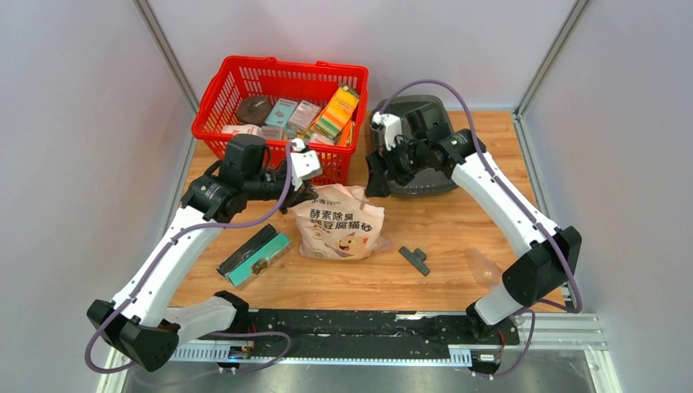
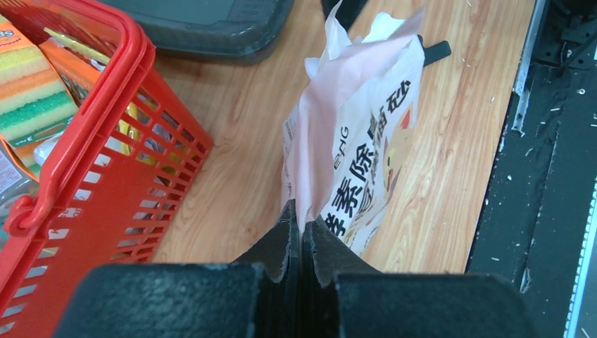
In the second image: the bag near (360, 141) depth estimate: 15.7 centimeters
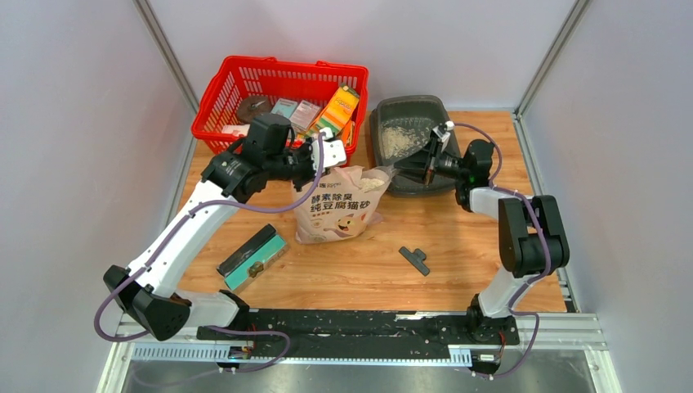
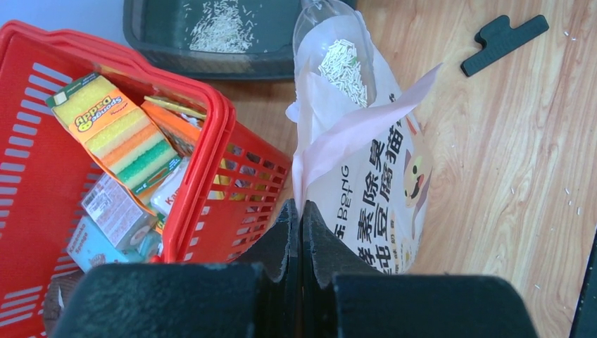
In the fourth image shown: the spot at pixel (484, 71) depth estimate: 38.2 centimeters
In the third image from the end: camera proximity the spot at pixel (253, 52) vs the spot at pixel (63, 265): The spot at pixel (63, 265)
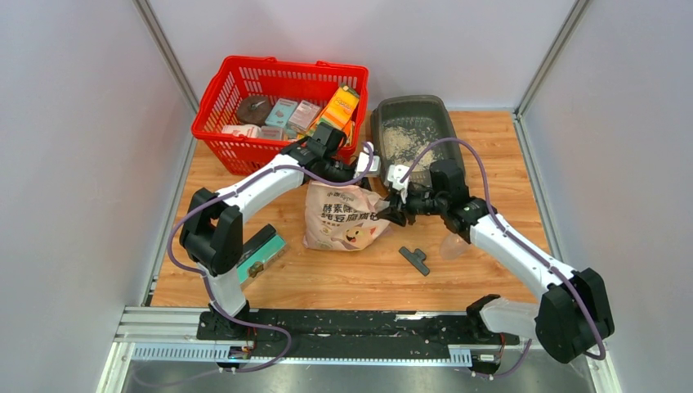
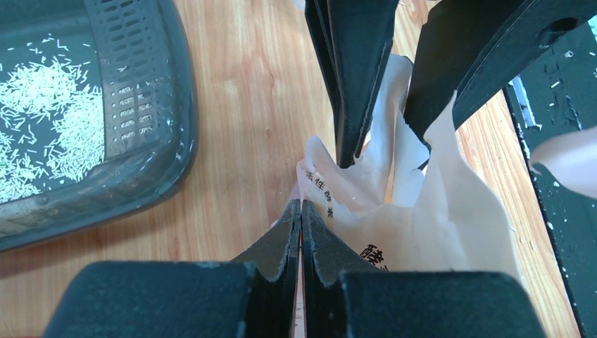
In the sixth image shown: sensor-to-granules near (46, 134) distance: 31.0 centimeters
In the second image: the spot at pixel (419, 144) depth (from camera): 41.4 centimeters
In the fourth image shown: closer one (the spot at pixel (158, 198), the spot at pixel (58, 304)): The spot at pixel (158, 198)
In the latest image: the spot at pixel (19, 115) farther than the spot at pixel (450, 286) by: 28.1 centimeters
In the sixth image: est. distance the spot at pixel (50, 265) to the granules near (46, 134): 13.2 centimeters
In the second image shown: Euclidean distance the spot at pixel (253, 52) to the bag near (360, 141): 29.1 centimeters
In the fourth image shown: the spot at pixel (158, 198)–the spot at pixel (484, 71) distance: 42.1 centimeters
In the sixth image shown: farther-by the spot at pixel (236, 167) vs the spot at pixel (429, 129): 19.6 centimeters
